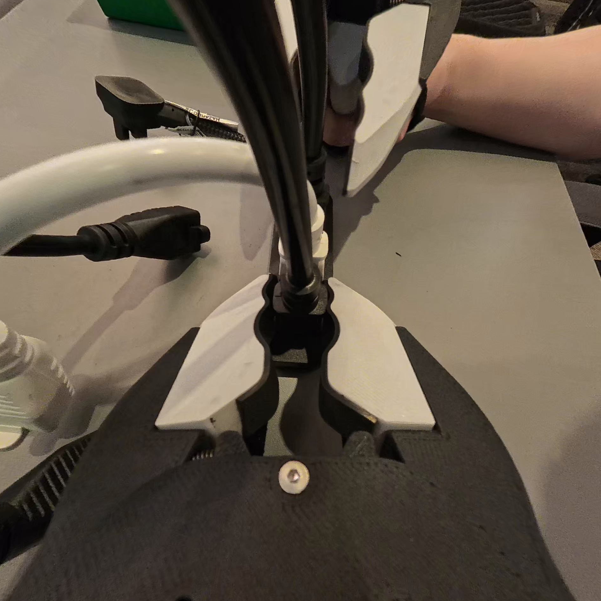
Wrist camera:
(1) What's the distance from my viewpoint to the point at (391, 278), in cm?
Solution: About 18.1 centimetres.
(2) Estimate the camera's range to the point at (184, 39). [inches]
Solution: About 11.0 inches.
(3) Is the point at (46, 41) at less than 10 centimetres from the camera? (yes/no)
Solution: No.
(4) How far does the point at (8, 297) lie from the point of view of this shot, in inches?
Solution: About 6.1 inches.
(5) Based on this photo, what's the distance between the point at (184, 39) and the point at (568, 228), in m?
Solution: About 0.423 metres.
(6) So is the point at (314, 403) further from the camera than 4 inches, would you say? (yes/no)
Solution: Yes.
